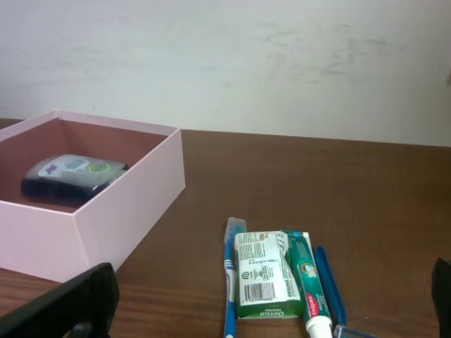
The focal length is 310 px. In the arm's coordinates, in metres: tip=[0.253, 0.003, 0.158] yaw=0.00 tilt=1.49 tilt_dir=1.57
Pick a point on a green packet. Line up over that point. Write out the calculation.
Green packet: at (268, 299)
Where the gripper would land: below the image
Error right in the image ≈ 0.010 m
Error up in the image ≈ 0.101 m
Image right, in the arm's axes = (cos(yaw), sin(yaw)) = (cos(0.00), sin(0.00)) = (1.000, 0.000)
Image up, in the arm's axes = (-sin(yaw), cos(yaw)) = (0.000, 1.000)
Move = error right * image right + error up * image up = 0.010 * (1.000, 0.000) + 0.101 * (0.000, 1.000) = (0.010, 0.101) m
Target = tip + move = (0.253, 0.003) + (0.010, 0.101) = (0.263, 0.104) m
Length of the move = sqrt(0.010^2 + 0.101^2) = 0.101 m
Lined up already (within 0.02 m)? 0.101 >= 0.02, so no
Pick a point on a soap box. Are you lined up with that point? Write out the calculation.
Soap box: at (42, 239)
Where the gripper would land: below the image
Error right in the image ≈ -0.185 m
Error up in the image ≈ 0.129 m
Image right, in the arm's axes = (cos(yaw), sin(yaw)) = (cos(0.00), sin(0.00)) = (1.000, 0.000)
Image up, in the arm's axes = (-sin(yaw), cos(yaw)) = (0.000, 1.000)
Move = error right * image right + error up * image up = -0.185 * (1.000, 0.000) + 0.129 * (0.000, 1.000) = (-0.185, 0.129) m
Target = tip + move = (0.253, 0.003) + (-0.185, 0.129) = (0.068, 0.132) m
Length of the move = sqrt((-0.185)^2 + 0.129^2) = 0.226 m
Lined up (within 0.02 m)? 0.226 >= 0.02, so no
